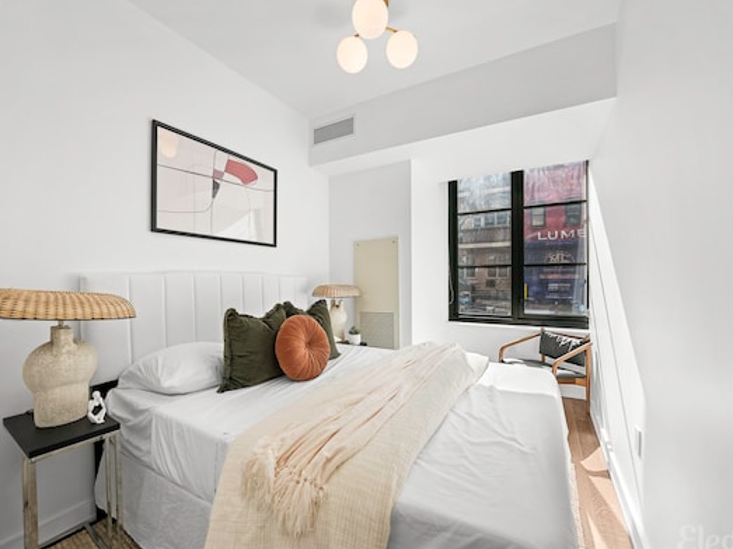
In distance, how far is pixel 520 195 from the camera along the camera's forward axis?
12.6ft

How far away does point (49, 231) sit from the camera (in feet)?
5.65

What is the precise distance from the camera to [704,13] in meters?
0.96

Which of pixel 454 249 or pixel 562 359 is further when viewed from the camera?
pixel 454 249

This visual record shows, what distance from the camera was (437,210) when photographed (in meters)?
4.07

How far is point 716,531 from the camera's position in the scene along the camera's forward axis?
35.0 inches

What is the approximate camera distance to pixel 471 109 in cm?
260

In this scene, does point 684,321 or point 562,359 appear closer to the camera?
point 684,321

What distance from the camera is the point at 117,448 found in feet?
4.77

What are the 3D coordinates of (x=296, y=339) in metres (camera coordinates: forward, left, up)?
(1.97, 0.40, -0.38)

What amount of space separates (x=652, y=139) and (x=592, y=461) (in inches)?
81.6

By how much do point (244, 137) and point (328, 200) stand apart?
1.17 m

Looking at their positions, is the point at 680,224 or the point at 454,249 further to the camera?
the point at 454,249

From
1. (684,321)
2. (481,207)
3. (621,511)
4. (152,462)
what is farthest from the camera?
(481,207)

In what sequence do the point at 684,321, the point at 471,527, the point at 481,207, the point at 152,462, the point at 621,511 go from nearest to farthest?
the point at 471,527 < the point at 684,321 < the point at 152,462 < the point at 621,511 < the point at 481,207

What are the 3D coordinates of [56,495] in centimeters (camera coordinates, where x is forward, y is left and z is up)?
(170, 154, -110)

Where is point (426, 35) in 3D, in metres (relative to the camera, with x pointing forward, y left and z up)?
(2.34, -0.41, 1.60)

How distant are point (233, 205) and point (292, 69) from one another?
115cm

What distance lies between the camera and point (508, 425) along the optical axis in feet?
4.55

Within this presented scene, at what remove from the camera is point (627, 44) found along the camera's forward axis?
1.81 meters

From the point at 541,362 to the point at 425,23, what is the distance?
2.93 metres

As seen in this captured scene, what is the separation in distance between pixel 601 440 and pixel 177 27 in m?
4.09

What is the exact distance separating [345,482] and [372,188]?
2.92 meters
